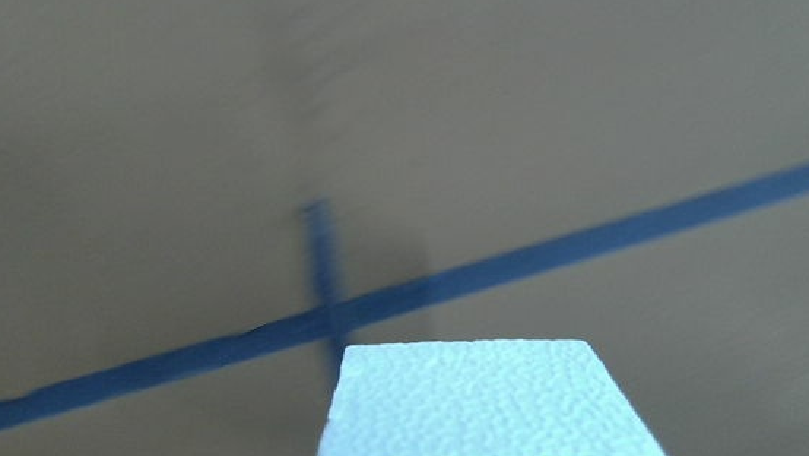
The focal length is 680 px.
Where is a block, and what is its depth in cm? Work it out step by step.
Pixel: (447, 430)
Endpoints: (324, 429), (647, 429)
Span in pixels = 647 - 324 = 323 px
Actual span ~ 6.0 cm
Depth = focal length * actual span / span in pixels = 680 * 6.0 / 323 = 12.6 cm
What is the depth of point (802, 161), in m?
0.219
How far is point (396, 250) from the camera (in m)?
0.214
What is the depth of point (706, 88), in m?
0.217
